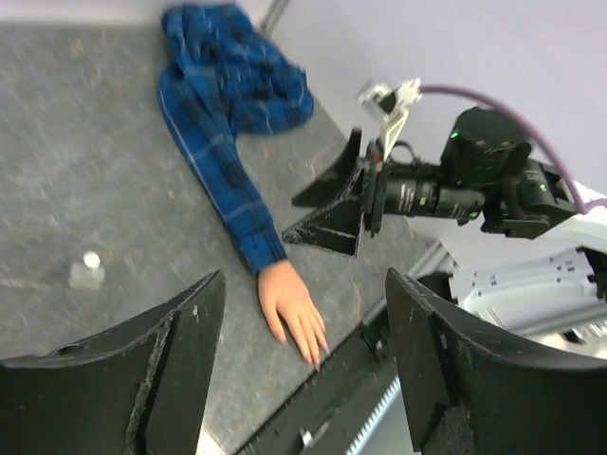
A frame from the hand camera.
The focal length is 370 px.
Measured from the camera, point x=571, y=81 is 66.7 centimeters away.
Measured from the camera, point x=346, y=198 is 36.6 centimeters away.
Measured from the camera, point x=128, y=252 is 50.2 centimeters away.
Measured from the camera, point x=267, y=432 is 49.4 centimeters away.
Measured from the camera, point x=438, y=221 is 91.7 centimeters away.
